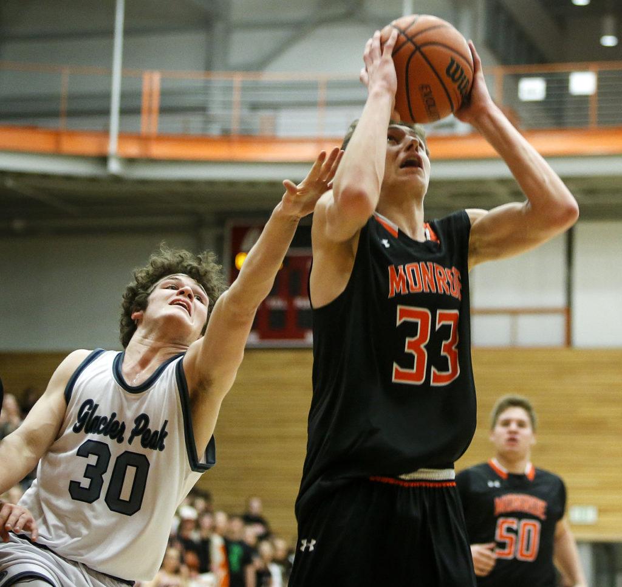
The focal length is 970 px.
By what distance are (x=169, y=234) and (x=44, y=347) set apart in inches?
130

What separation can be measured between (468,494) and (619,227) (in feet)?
38.7

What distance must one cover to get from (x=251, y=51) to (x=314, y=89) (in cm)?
186

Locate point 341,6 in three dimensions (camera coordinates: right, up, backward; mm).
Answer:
(613, 5848, -19719)

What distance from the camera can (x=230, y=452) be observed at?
56.1 ft

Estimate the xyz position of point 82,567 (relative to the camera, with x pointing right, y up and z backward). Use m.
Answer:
(-0.85, -1.02, -3.61)

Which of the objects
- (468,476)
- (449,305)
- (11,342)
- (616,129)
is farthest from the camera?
(11,342)

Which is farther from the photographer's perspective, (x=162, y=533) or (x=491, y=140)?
(x=162, y=533)

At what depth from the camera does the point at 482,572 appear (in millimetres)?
5508

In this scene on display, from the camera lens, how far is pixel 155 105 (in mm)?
16375

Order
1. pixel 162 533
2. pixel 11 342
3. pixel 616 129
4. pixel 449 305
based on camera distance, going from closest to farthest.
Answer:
pixel 449 305 → pixel 162 533 → pixel 616 129 → pixel 11 342

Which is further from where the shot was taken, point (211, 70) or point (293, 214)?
point (211, 70)

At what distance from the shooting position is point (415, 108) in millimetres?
3156

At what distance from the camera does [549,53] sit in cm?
2077

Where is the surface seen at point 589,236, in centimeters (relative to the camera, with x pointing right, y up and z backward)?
(489, 100, -1698)

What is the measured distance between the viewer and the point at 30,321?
62.9ft

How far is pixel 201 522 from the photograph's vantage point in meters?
12.4

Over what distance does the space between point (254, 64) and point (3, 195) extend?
18.7ft

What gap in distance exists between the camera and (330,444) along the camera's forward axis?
9.50ft

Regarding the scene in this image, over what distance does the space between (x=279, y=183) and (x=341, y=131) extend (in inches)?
81.9

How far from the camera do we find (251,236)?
58.7ft

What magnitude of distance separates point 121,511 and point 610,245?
14598 mm

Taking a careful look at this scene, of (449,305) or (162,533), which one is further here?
(162,533)
